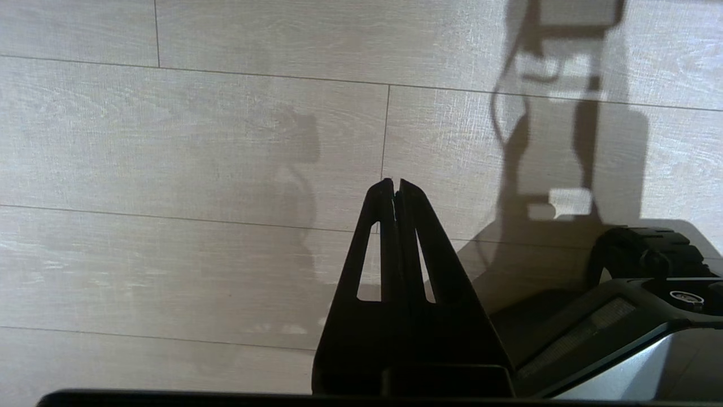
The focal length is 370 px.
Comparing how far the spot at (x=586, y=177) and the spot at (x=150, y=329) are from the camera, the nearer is the spot at (x=586, y=177).
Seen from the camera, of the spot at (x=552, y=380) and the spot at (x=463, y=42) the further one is the spot at (x=463, y=42).
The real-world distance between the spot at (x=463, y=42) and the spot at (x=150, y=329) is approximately 61 centimetres.
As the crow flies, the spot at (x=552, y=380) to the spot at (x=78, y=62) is 63 centimetres.
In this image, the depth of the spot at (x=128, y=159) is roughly 49 centimetres.
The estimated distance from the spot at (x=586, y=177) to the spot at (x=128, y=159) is 61 centimetres.
